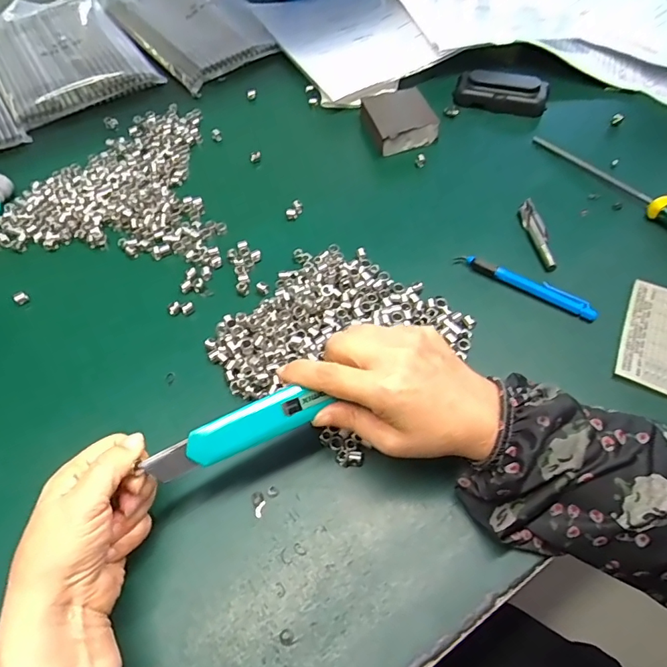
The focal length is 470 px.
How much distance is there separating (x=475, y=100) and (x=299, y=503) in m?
0.505

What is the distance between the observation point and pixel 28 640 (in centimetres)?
22.6

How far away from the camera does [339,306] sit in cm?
40.8

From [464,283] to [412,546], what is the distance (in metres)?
0.248

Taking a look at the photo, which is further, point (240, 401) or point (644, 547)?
point (240, 401)

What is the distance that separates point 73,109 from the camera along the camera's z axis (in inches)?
23.26

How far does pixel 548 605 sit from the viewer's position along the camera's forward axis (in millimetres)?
590

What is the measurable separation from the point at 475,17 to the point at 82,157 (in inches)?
35.75

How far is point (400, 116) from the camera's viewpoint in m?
0.534

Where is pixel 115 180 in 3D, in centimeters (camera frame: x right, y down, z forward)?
(-23.7, -16.6, 51.2)

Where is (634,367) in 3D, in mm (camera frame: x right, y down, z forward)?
(238, 27, 372)

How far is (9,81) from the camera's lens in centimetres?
61.2

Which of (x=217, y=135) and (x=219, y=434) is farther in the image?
(x=217, y=135)

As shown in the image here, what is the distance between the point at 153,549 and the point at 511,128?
1.870 feet

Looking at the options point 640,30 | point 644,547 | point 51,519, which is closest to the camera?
point 51,519

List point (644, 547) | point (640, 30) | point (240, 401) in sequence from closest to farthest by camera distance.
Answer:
1. point (644, 547)
2. point (240, 401)
3. point (640, 30)

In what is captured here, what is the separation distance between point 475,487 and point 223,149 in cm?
45.7

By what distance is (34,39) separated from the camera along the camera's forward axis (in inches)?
26.29

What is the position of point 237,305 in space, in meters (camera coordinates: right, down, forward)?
(-0.086, -0.026, 0.423)

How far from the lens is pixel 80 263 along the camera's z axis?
0.460 m

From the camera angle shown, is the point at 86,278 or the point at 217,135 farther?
the point at 217,135

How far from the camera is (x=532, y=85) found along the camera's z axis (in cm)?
56.0

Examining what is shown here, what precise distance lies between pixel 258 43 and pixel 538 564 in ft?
2.250
